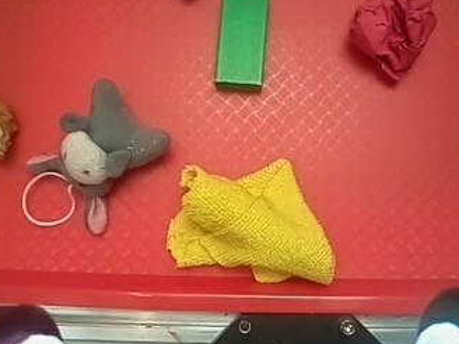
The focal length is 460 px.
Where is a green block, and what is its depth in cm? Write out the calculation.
Position in the image: (242, 38)
Edges: (219, 38), (266, 41)
Apparent span = sqrt((266 - 219)^2 + (41 - 38)^2) = 47 px
Real span ≈ 3.0 cm
Depth = focal length * real span / apparent span = 460 * 3.0 / 47 = 29.4 cm
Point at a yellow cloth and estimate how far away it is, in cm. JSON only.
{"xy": [252, 220], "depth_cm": 25.0}
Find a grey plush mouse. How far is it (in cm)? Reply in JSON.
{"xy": [100, 151], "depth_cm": 26.2}
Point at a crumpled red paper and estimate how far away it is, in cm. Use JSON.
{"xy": [395, 30], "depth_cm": 27.2}
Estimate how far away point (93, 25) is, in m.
0.31
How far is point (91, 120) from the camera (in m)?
0.27
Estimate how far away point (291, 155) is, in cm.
29.2
